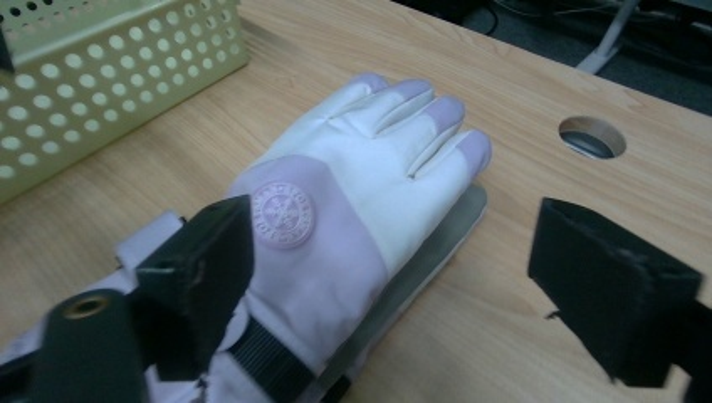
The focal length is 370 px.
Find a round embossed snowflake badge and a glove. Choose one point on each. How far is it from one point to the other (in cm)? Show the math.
Round embossed snowflake badge: pixel (282, 210), depth ≈ 15.7 cm
Glove: pixel (355, 185), depth ≈ 17.1 cm
Difference across the image ≈ 3.3 cm
Depth difference = 17.1 − 15.7 = 1.4 cm
Distance = √(difference across the image² + depth difference²) = √(3.3² + 1.4²) = 3.6 cm
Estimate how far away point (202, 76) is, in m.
0.321
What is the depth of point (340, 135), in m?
0.185
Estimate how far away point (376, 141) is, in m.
0.182
